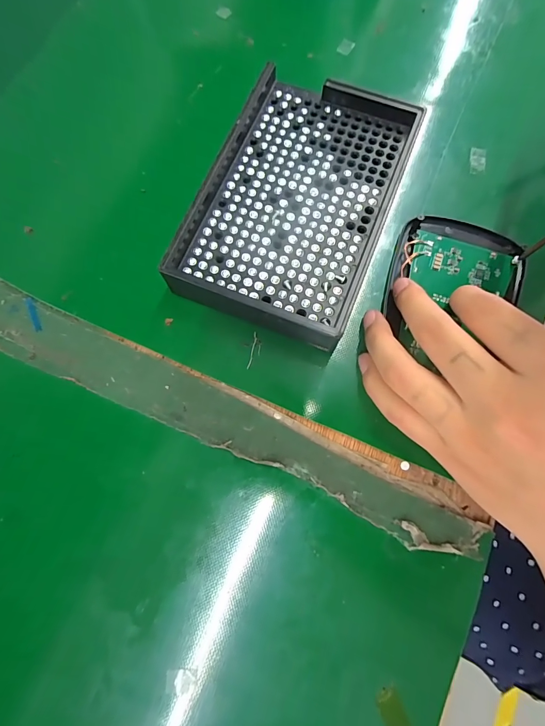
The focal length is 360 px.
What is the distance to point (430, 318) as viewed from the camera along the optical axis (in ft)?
0.500

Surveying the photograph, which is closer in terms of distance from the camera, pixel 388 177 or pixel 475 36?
pixel 388 177

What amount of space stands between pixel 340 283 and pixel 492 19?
0.226 m

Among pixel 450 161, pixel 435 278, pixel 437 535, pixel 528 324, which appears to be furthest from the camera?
pixel 450 161

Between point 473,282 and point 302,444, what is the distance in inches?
4.72

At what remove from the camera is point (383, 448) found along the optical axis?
0.169 m

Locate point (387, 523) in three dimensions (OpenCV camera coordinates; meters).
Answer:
(0.050, 0.070, 0.158)

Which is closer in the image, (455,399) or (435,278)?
(455,399)

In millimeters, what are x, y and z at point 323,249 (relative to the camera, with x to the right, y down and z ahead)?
(25, -57, 180)

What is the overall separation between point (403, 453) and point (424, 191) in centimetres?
14.6

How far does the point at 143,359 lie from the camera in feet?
0.593

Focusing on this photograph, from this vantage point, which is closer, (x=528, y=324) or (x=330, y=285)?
(x=528, y=324)

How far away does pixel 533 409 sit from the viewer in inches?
4.73

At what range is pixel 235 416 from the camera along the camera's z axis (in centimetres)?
17.3

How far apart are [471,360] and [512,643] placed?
260 mm

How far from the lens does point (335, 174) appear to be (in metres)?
0.191

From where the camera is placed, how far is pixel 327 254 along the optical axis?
17.9cm

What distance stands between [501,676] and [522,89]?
41.0 cm

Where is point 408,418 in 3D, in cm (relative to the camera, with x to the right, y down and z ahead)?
(5.8, 2.3, 15.3)

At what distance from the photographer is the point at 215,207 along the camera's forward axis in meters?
0.187

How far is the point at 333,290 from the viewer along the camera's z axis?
0.570 feet

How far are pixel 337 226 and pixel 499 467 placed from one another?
12.9 cm

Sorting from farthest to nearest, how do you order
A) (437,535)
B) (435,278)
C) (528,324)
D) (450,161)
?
(450,161) → (435,278) → (437,535) → (528,324)
